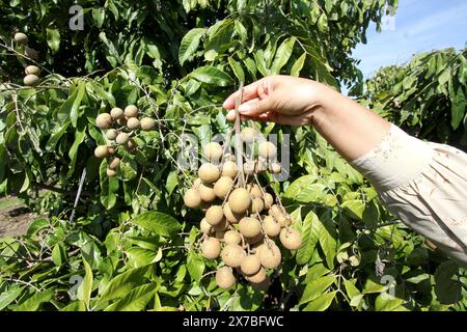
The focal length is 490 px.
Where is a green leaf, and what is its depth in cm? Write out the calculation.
Location: (308, 238)
Opposite edges: (302, 264), (313, 213)
Size in the image = sqrt((313 - 302)**2 + (264 - 213)**2) = 52 px
Actual size ~ 7.2 cm
Distance = focal length * actual size / size in the image = 490 * 7.2 / 52 = 67.8 cm
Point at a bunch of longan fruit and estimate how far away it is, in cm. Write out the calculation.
Location: (242, 213)
Opposite edges: (242, 130), (254, 287)
Size in the image = sqrt((254 - 242)**2 + (287 - 130)**2) = 157 px
Actual size ~ 19.8 cm
Distance = focal length * actual size / size in the image = 490 * 19.8 / 157 = 61.8 cm
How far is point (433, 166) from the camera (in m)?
0.529
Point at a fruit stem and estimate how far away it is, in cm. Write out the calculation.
Location: (238, 137)
Opposite edges: (240, 82), (241, 186)
Size in the image = sqrt((241 - 240)**2 + (186 - 82)**2) = 104 px
Actual size ~ 12.0 cm
Distance = focal length * actual size / size in the image = 490 * 12.0 / 104 = 56.5 cm
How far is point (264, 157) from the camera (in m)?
0.655
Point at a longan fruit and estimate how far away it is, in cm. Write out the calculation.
Location: (269, 255)
Opposite edges: (267, 242), (273, 268)
Size in the image = sqrt((273 - 267)**2 + (268 - 242)**2) = 27 px
Actual size ~ 3.2 cm
Distance = focal length * actual size / size in the image = 490 * 3.2 / 27 = 58.1 cm
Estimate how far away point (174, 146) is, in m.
0.814
